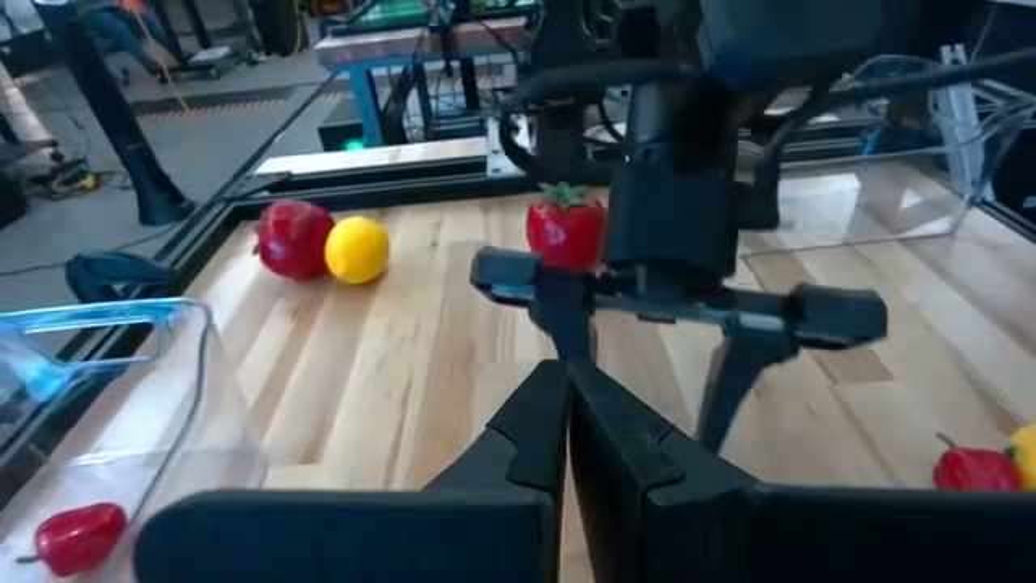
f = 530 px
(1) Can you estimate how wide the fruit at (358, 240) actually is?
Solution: 5.3 cm
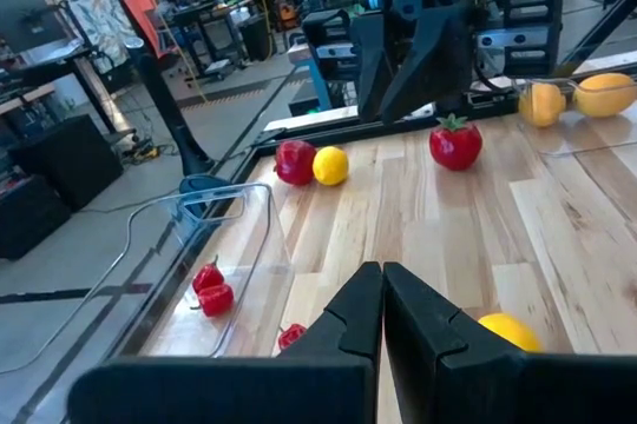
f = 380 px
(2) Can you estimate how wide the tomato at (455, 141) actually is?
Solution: 6.8 cm
